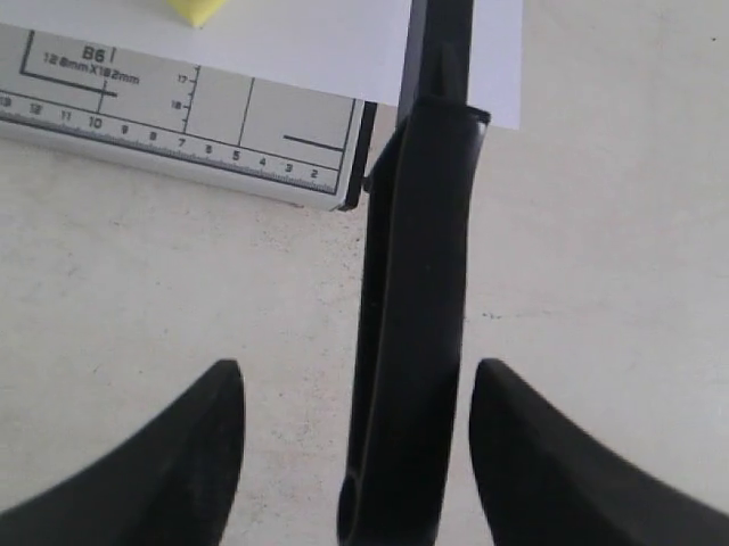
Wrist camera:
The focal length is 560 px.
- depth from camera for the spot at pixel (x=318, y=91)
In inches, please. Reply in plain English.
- The depth of the spot at pixel (x=318, y=91) is 8.7in.
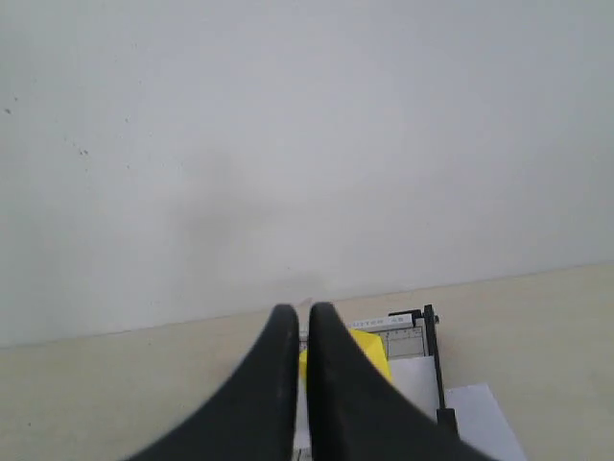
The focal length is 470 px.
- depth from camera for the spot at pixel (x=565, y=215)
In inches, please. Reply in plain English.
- The depth of the spot at pixel (x=565, y=215) is 24.4in.
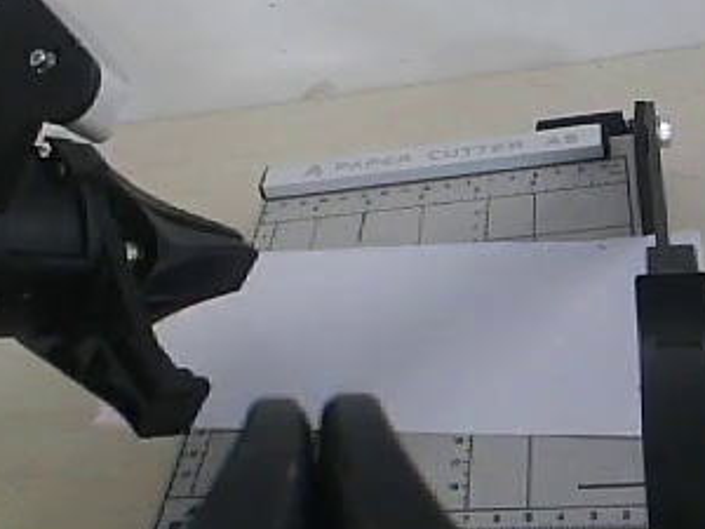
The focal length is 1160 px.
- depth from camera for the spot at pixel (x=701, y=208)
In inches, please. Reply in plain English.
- The depth of the spot at pixel (x=701, y=208) is 20.8in.
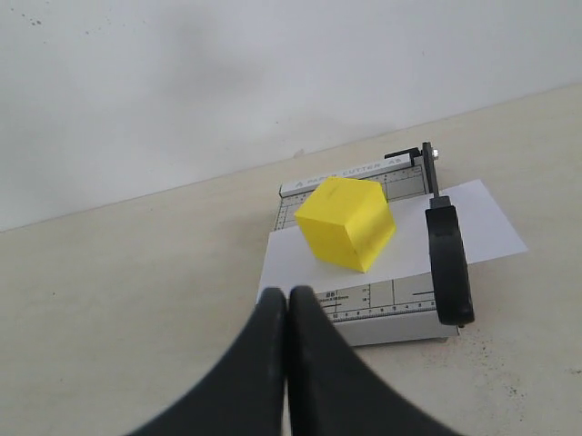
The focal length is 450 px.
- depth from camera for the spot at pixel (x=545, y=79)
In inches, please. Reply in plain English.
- The depth of the spot at pixel (x=545, y=79) is 22.3in.
